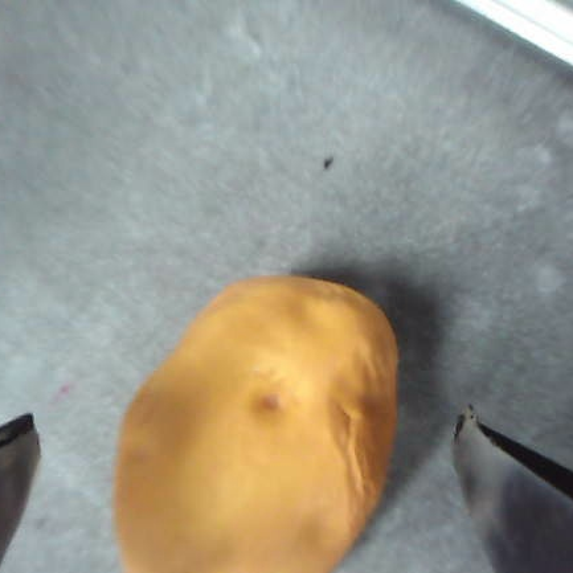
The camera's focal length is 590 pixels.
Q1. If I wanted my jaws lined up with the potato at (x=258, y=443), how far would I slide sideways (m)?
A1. Right: 0.002 m.

